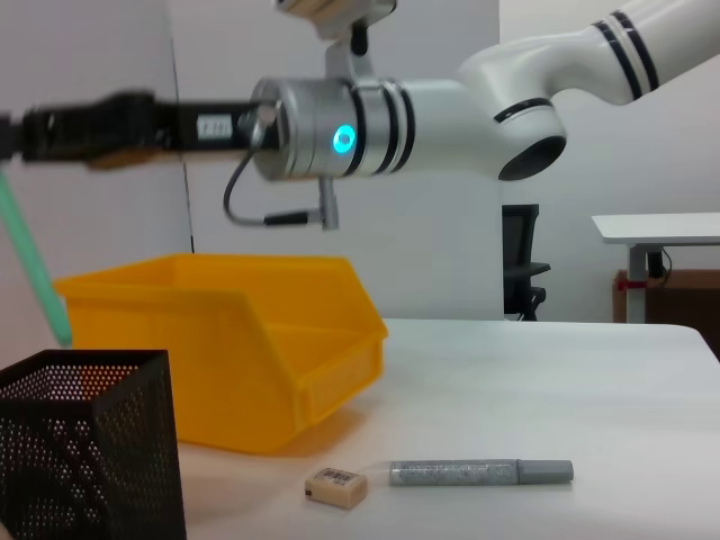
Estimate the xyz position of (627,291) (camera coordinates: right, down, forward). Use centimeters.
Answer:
(86.0, 5.8, 216.3)

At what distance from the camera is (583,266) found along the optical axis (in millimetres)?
2633

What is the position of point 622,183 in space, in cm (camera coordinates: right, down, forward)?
(99.5, -32.9, 254.2)

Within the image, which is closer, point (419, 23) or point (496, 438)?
point (496, 438)

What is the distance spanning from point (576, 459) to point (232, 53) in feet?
2.05

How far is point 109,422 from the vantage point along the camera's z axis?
0.30m

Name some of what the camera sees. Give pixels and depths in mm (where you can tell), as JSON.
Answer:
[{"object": "knife", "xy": [37, 271]}, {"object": "eraser", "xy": [335, 486], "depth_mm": 404}, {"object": "bin", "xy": [225, 338], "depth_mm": 454}, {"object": "holder", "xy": [84, 451], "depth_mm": 293}]

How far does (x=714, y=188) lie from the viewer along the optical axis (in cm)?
248.6

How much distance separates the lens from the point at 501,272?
2.691ft

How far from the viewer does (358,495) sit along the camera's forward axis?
0.41m

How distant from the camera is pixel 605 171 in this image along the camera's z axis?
8.351ft

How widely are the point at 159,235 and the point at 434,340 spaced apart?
0.35 m

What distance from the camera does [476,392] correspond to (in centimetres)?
57.7

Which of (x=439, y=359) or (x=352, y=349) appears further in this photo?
(x=439, y=359)

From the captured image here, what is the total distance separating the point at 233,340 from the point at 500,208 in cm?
44.9

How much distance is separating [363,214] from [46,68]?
37.9 centimetres

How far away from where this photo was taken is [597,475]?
427mm

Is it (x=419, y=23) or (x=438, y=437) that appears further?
(x=419, y=23)
